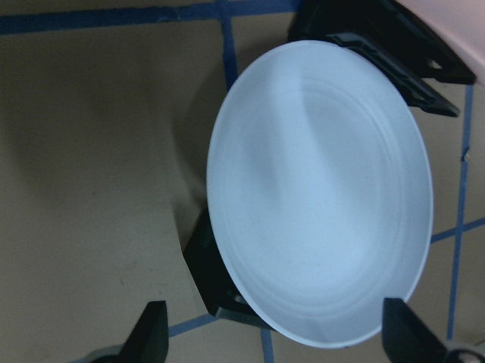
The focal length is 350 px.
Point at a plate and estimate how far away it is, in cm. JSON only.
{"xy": [320, 189], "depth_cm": 27.4}
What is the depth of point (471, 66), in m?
0.245
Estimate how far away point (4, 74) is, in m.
0.200
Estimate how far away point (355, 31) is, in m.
0.238
